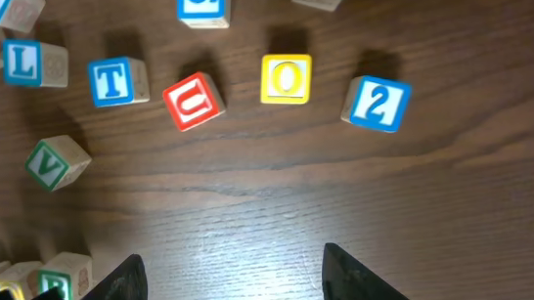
Question: Is the red-lettered cube at pixel (x=194, y=102) displaced by more than 4 cm from the gripper's pointing axis? Return a boolean.
Answer: false

Question: Which way across the photo must the red-lettered cube at pixel (x=194, y=102) be dragged so that it reaches the yellow block at pixel (x=288, y=68)? Answer right or left.
Answer: right

